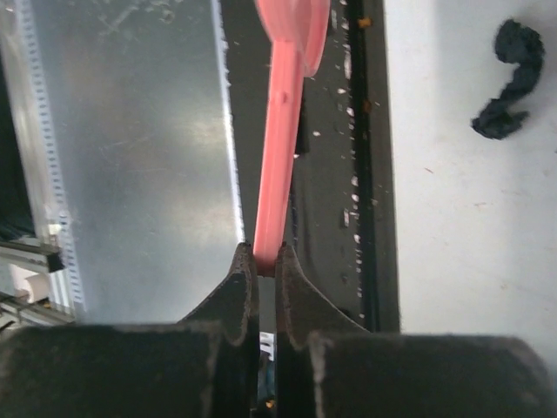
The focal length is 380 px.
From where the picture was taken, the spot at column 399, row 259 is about 29.2 cm away.
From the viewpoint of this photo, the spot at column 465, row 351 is 3.4 cm away.
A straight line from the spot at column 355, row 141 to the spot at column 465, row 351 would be 27.0 cm long.
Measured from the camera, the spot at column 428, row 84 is 25.7 cm away.
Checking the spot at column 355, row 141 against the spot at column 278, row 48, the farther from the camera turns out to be the spot at column 355, row 141.
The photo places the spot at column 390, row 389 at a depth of 3.2 cm.
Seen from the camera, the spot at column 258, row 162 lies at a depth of 34.4 cm.
